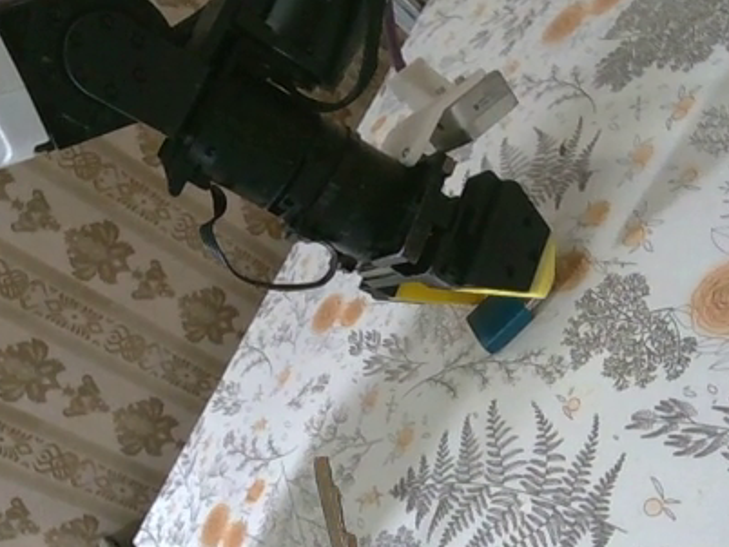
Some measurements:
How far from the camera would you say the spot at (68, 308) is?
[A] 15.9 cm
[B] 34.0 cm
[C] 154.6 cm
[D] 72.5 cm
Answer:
[D]
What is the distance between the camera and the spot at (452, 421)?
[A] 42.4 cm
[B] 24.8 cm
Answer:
[A]
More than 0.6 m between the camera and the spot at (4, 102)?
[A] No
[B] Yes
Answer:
[A]
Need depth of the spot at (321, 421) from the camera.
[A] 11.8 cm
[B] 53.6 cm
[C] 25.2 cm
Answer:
[B]
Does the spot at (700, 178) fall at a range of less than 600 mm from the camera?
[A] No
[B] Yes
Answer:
[B]
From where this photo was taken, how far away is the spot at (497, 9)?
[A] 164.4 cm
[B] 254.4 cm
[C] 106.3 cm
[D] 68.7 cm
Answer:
[D]
